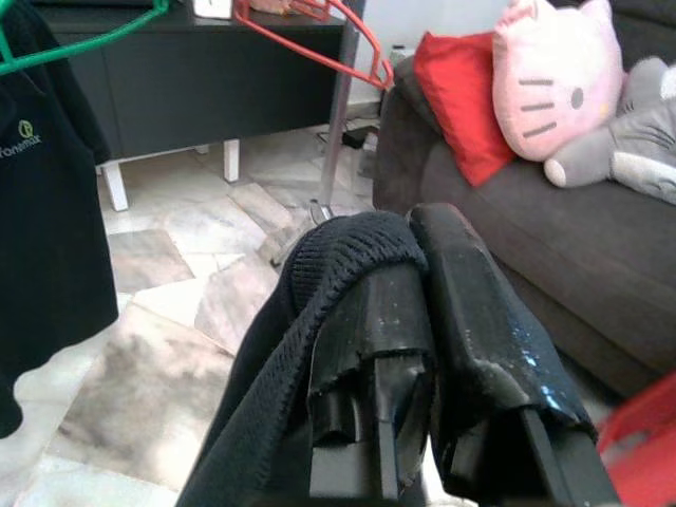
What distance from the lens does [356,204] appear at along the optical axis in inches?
59.73

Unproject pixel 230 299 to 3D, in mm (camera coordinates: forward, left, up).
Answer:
(1079, 282, -132)

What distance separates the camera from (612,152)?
873 millimetres

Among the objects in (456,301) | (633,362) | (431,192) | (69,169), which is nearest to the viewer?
(456,301)

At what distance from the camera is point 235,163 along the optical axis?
4.743 ft

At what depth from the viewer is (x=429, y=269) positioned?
0.068m

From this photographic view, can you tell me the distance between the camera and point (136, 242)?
1.175 metres

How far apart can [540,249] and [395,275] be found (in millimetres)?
955

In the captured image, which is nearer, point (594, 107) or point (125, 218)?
point (594, 107)

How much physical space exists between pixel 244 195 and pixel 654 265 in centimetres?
112.8

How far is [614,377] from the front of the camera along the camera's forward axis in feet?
2.999

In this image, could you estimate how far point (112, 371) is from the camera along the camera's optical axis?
2.883ft

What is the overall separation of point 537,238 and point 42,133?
0.901 m

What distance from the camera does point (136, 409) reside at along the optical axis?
0.828 metres

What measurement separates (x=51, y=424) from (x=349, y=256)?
0.952 meters

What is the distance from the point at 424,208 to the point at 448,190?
1023 millimetres

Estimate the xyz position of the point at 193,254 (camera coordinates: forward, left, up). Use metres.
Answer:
(1.181, 0.411, -0.019)

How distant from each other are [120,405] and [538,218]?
0.935 metres

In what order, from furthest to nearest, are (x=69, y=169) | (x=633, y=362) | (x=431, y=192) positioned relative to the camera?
(x=431, y=192) > (x=633, y=362) > (x=69, y=169)

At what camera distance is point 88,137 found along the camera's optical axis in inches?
25.67

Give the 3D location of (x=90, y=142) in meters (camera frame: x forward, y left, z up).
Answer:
(0.657, 0.391, 0.163)

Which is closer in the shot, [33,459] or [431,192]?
[33,459]
